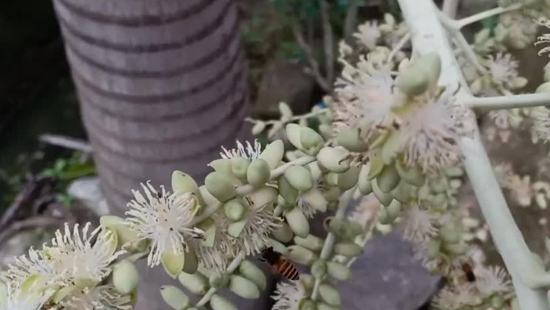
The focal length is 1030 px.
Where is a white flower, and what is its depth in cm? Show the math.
Position in the image: (163, 221)
Edges: (135, 189), (185, 250)
Span in pixels = sqrt((185 - 135)^2 + (250 - 189)^2) = 79 px
True span ≈ 1.7 cm
Distance = focal length * true span / span in pixels = 1030 * 1.7 / 79 = 22.2 cm
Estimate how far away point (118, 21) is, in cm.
33.8
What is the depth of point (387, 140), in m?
0.212
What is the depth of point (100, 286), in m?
0.232
